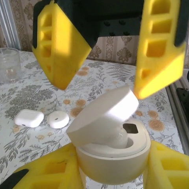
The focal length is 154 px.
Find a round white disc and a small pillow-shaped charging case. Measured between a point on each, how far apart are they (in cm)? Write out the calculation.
Round white disc: pixel (58, 119), depth ≈ 34.4 cm
Small pillow-shaped charging case: pixel (28, 118), depth ≈ 34.1 cm
Gap in the image plane ≈ 6.7 cm
Depth gap = 34.4 − 34.1 = 0.3 cm
Distance = √(gap in the image plane² + depth gap²) = √(6.7² + 0.3²) = 6.7 cm
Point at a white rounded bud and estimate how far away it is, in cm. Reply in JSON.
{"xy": [118, 138], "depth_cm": 6.8}
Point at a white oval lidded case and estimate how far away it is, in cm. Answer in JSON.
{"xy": [114, 158], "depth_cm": 6.4}
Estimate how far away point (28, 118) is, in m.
0.34
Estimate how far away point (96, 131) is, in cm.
6.4
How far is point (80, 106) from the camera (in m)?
0.42
